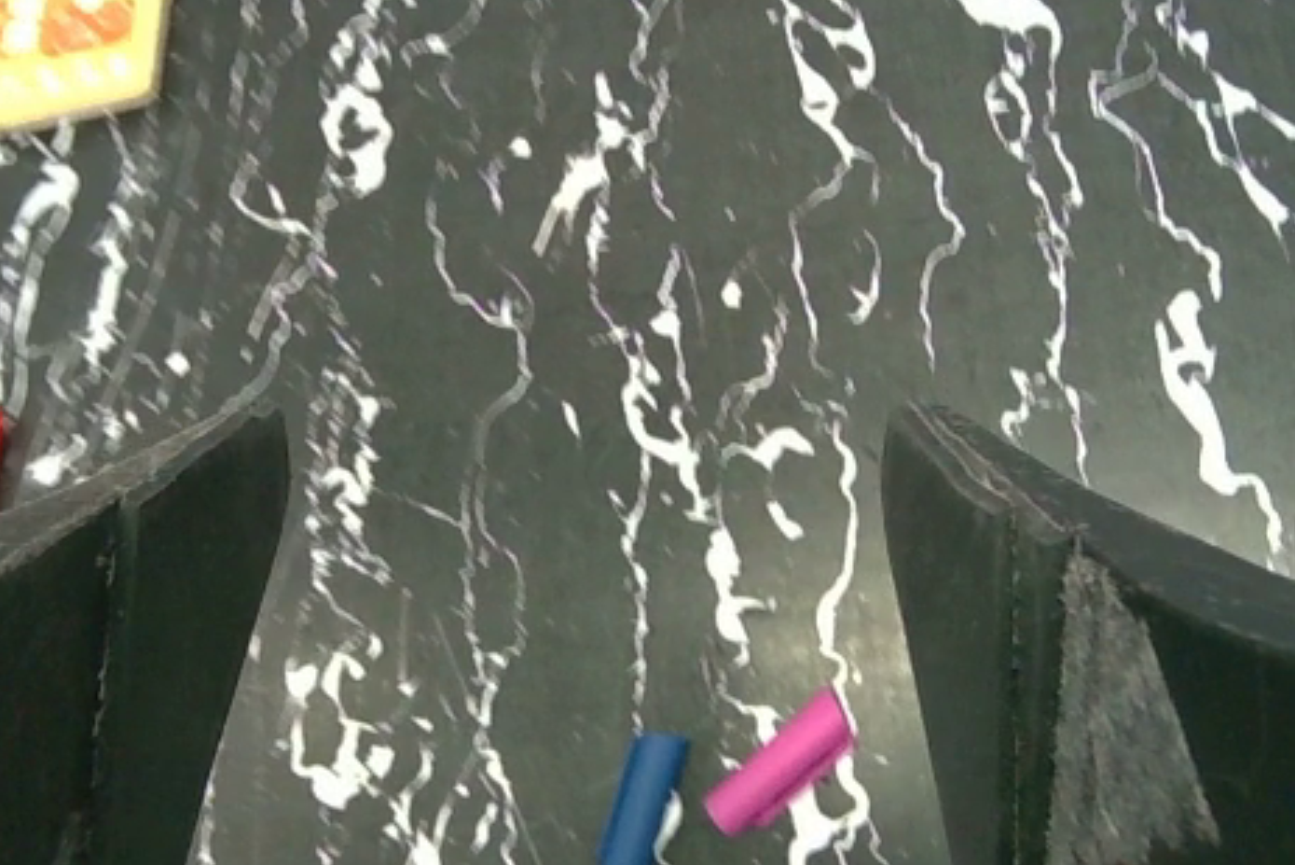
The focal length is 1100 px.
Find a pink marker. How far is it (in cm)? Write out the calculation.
Position in the image: (812, 743)
Opposite edges: (719, 827), (843, 713)
Size in the image = sqrt((843 - 719)^2 + (827 - 713)^2) = 168 px
Physical size ≈ 4.1 cm
Distance from the camera = focal length * physical size / size in the image = 1100 * 4.1 / 168 = 26.8 cm
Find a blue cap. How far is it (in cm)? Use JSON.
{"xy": [655, 757], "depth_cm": 27.3}
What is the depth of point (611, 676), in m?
0.293
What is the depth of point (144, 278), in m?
0.385
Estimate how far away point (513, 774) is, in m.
0.291
